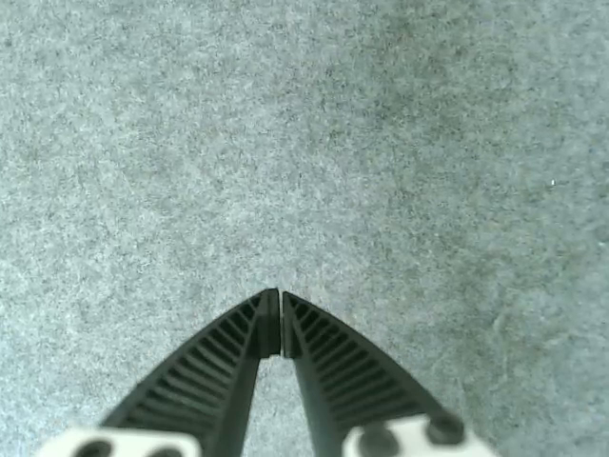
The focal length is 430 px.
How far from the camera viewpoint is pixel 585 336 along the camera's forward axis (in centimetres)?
24.3

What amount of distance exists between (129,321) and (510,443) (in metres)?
0.237

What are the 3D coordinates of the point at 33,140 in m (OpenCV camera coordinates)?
(-0.158, -0.052, 0.253)

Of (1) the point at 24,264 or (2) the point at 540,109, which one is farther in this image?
(1) the point at 24,264

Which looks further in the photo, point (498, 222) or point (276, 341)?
point (498, 222)

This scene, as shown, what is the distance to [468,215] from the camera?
0.791 ft

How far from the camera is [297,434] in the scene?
260mm

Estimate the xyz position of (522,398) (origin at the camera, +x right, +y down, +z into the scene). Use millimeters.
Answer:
(127, 98, 249)

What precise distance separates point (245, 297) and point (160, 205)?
0.074 m

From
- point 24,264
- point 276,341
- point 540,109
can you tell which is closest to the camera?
point 276,341

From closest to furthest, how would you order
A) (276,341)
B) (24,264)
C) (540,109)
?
(276,341) → (540,109) → (24,264)

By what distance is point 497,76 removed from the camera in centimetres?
23.3

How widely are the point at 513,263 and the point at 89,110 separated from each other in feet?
0.841

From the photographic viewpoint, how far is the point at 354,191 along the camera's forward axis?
0.801ft

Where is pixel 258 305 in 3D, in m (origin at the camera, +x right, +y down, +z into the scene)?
(-0.013, 0.023, 0.128)

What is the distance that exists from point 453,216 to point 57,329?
24.6cm

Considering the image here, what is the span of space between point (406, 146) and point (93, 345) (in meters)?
0.221

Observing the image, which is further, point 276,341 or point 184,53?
point 184,53

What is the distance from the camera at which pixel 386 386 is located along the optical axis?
0.089 metres

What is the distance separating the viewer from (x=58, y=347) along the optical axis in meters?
0.265

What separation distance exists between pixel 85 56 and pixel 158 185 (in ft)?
0.274

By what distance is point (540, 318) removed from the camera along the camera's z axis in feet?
0.801

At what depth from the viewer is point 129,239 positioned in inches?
10.02
